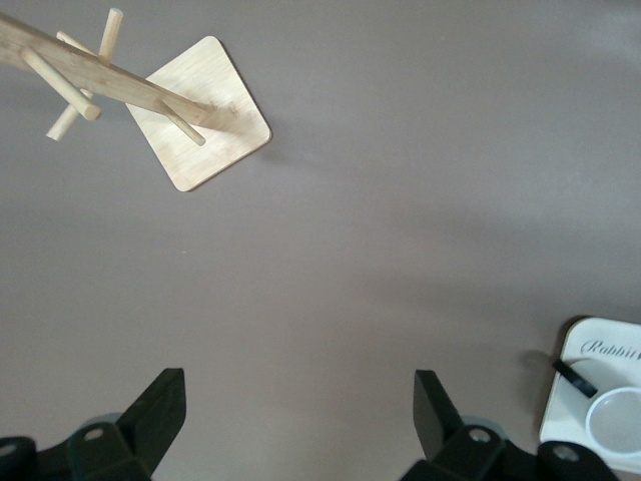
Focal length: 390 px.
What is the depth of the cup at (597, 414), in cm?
53.1
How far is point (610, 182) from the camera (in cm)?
51.6
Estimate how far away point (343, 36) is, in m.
0.517
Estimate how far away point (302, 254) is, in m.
0.569
